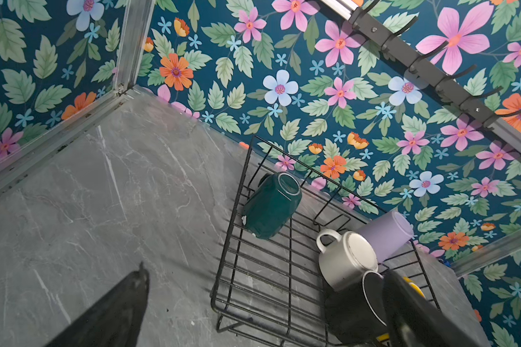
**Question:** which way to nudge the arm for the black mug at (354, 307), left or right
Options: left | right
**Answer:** right

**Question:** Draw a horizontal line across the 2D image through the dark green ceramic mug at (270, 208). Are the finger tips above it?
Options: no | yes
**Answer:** no

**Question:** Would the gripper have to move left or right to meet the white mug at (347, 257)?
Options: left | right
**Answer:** right

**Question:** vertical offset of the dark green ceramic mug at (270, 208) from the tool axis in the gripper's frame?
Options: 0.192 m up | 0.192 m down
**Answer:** 0.192 m down

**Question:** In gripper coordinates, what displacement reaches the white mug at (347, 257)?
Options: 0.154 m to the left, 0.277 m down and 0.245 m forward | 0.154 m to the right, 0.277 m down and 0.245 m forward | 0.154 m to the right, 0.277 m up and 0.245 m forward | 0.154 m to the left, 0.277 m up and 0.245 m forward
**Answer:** 0.154 m to the right, 0.277 m down and 0.245 m forward

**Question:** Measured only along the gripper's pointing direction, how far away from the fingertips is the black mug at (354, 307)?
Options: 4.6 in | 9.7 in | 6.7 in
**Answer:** 6.7 in

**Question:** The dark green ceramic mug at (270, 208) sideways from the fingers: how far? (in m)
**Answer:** 0.014 m to the right.

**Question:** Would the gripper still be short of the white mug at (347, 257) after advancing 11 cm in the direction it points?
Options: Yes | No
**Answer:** Yes

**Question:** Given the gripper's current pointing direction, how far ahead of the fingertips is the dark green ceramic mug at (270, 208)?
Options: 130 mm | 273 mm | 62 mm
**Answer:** 273 mm

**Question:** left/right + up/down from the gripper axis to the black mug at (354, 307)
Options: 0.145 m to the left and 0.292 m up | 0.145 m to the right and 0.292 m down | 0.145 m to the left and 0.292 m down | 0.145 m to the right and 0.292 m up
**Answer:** 0.145 m to the right and 0.292 m down

